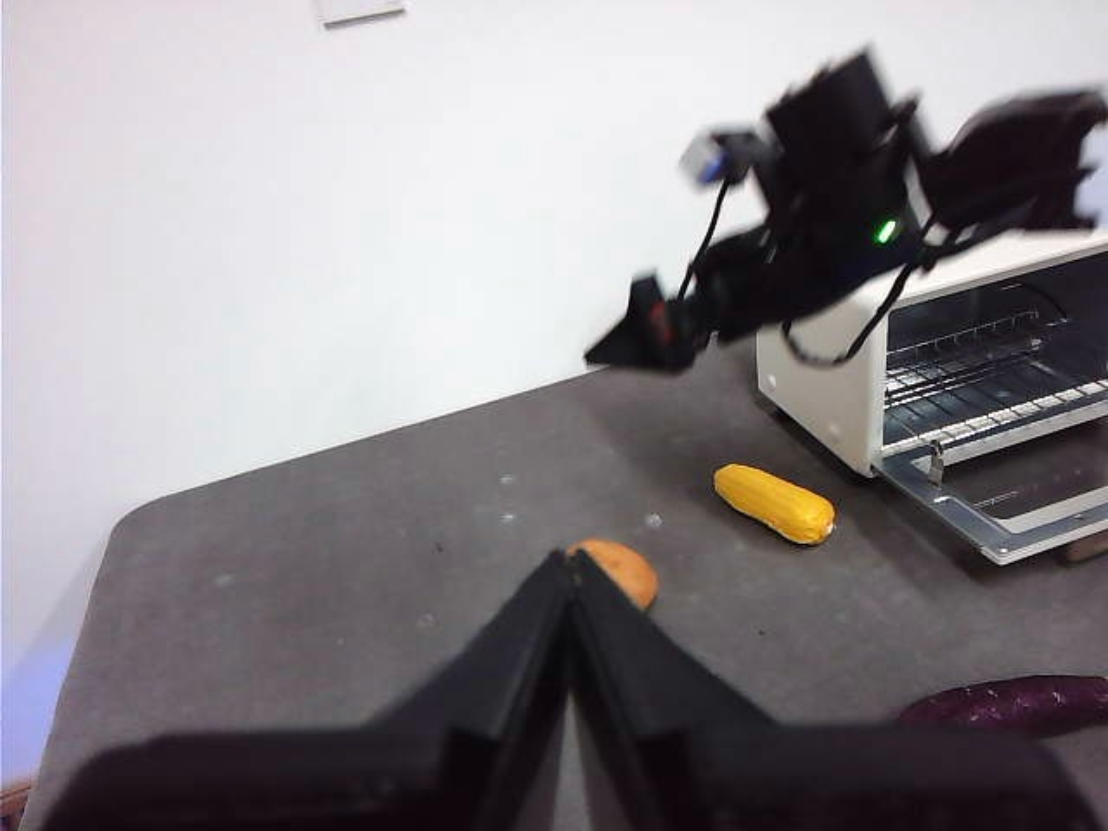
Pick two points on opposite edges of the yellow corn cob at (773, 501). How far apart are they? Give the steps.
Actual span ≈ 4.2 cm
Endpoints: (763, 522), (784, 480)
Span in pixels = √((784 − 763)² + (522 − 480)²) = 47 px
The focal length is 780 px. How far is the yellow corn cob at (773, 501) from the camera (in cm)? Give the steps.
Depth = focal length × actual span / span in pixels = 780 × 4.2 / 47 = 69.7 cm
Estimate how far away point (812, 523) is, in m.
0.67
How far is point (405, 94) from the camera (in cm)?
83.7
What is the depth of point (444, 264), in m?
0.93
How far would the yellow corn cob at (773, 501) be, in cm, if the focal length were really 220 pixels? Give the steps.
Depth = focal length × actual span / span in pixels = 220 × 4.2 / 47 = 19.7 cm
